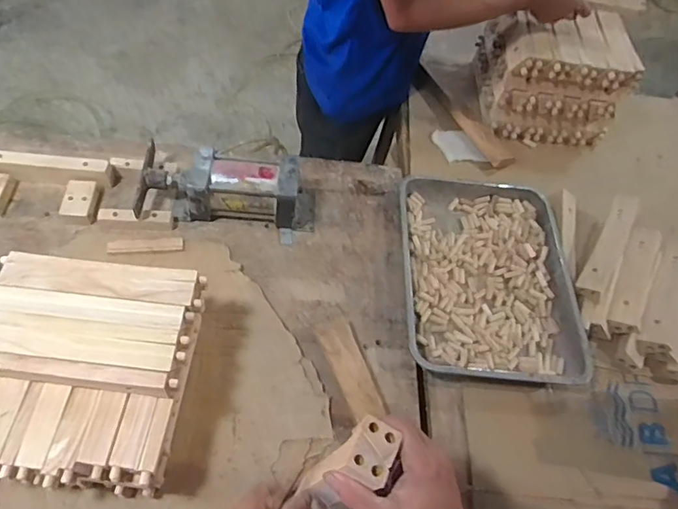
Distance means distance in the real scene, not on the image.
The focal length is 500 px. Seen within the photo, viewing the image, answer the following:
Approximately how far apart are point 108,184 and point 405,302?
1.876 ft

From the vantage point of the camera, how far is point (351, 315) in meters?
0.845

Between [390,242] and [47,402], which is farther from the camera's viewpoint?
[390,242]

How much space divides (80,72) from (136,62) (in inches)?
10.67

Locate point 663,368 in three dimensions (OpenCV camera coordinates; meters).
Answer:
(0.529, 0.186, 0.873)

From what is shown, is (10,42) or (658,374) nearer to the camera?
(658,374)

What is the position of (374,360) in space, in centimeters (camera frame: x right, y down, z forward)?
(5.6, 17.0, 80.7)

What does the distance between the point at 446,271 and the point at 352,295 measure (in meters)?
0.179

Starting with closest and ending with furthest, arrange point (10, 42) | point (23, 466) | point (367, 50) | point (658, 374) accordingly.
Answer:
point (23, 466) < point (658, 374) < point (367, 50) < point (10, 42)

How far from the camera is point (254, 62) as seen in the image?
240.2 centimetres

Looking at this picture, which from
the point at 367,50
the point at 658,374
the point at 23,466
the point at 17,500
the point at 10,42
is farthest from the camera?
the point at 10,42

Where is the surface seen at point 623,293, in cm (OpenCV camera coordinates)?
(48.2, 6.7, 90.1)

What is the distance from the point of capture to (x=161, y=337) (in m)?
0.601

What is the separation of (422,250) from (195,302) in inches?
17.45

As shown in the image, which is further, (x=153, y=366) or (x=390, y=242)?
(x=390, y=242)

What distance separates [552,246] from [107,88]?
193.7 cm

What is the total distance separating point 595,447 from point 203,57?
89.94 inches

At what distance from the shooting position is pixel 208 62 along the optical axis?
7.894ft

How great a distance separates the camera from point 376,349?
0.818 m

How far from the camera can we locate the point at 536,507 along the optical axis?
735 mm

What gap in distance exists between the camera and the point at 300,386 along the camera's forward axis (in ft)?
2.478

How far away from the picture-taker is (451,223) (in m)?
0.989

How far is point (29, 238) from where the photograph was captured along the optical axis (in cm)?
81.5
